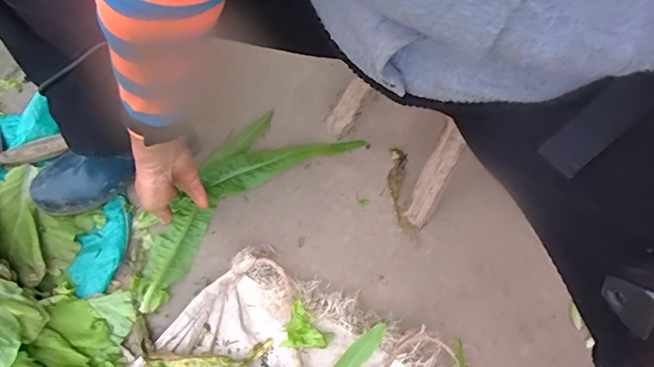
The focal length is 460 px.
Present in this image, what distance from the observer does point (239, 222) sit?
0.672 meters

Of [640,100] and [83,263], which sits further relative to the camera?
[83,263]

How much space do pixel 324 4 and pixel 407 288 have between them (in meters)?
0.418

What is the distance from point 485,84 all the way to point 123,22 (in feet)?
0.876

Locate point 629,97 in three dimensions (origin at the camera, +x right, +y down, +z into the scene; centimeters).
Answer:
(20.7, -5.9, 31.6)

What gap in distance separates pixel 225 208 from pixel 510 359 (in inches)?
17.47

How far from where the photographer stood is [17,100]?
72.9cm

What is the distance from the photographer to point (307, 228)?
0.677 m

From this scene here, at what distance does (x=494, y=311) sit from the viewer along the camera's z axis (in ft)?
2.100

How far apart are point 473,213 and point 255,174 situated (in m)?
0.334

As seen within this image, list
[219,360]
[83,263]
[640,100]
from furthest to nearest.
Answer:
[83,263] > [219,360] > [640,100]

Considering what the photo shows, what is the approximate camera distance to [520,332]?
2.072ft

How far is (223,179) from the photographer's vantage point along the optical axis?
2.233 ft

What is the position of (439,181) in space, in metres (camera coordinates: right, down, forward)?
(0.149, -0.002, 0.612)

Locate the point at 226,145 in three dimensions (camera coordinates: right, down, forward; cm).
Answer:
(-15.6, -5.9, 71.4)

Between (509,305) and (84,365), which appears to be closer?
(84,365)

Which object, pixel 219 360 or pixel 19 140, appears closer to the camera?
pixel 219 360

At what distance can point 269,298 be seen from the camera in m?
0.620

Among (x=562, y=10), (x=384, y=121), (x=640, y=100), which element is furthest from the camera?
(x=384, y=121)

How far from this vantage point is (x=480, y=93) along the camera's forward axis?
13.55 inches

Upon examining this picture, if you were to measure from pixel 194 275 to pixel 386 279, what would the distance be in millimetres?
266

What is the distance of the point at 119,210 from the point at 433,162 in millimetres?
443

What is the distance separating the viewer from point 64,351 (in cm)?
56.2
